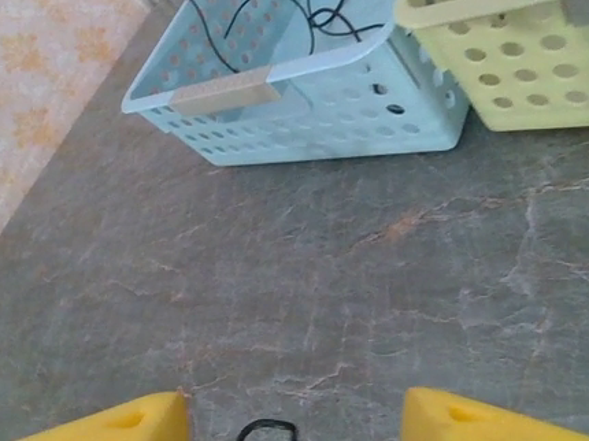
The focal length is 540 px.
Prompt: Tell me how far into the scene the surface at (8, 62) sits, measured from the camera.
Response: The surface at (8, 62) sits about 64.9 centimeters away.

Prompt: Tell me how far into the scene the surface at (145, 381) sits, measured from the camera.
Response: The surface at (145, 381) sits about 32.0 centimeters away.

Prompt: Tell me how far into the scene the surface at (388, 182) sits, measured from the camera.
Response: The surface at (388, 182) sits about 28.3 centimeters away.

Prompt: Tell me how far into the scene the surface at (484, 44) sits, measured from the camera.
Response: The surface at (484, 44) sits about 19.8 centimeters away.

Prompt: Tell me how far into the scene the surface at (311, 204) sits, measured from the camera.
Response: The surface at (311, 204) sits about 31.1 centimeters away.

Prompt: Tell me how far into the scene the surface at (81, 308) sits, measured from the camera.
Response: The surface at (81, 308) sits about 41.5 centimeters away.

